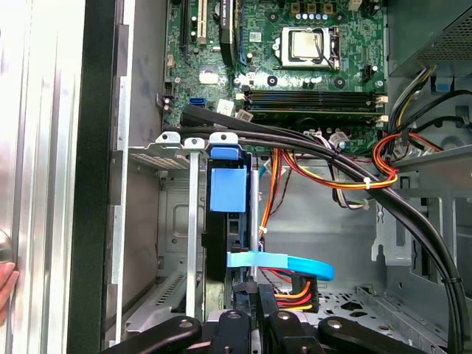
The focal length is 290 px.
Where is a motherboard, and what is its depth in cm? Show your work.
Location: (292, 64)
Opposite edges: (165, 76), (384, 76)
Span in pixels = 384 - 165 = 219 px
Real span: about 24.4 cm
Depth = focal length * real span / span in pixels = 290 * 24.4 / 219 = 32.3 cm
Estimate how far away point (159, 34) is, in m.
0.307
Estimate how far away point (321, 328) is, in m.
0.103
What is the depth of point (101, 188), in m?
0.160
